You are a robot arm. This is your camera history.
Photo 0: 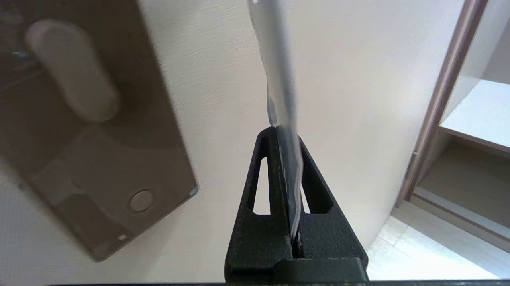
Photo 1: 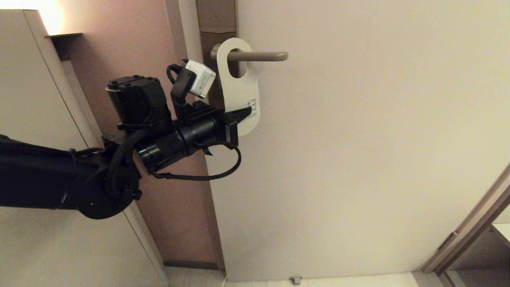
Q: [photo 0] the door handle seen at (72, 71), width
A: Approx. 0.9 in
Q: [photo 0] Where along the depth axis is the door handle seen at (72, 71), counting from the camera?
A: Approx. 5.0 in
